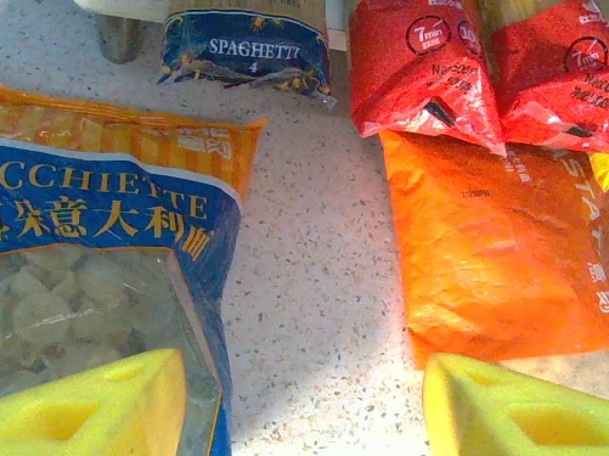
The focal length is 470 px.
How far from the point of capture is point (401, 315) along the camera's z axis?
0.283 m

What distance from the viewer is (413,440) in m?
0.262

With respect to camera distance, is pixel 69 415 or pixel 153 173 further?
pixel 153 173

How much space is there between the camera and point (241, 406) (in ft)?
0.786

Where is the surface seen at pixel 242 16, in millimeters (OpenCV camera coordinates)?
(-27, -91, 198)

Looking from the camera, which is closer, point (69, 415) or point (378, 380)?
point (69, 415)

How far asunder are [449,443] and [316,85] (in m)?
0.163

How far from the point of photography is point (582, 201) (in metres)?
0.273

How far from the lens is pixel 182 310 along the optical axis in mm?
181

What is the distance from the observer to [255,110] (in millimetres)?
296

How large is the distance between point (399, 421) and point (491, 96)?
17.6 centimetres

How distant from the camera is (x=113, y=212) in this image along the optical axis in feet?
0.580

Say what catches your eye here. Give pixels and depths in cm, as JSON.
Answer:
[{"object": "blue-orange bag", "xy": [54, 277], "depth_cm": 18.8}]

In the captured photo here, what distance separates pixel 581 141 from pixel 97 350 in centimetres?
26.0

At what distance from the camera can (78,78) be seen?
0.266 metres

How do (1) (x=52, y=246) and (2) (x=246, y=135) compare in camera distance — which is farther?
(2) (x=246, y=135)

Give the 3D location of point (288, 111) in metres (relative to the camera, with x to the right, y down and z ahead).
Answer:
(-0.010, -0.076, 0.303)
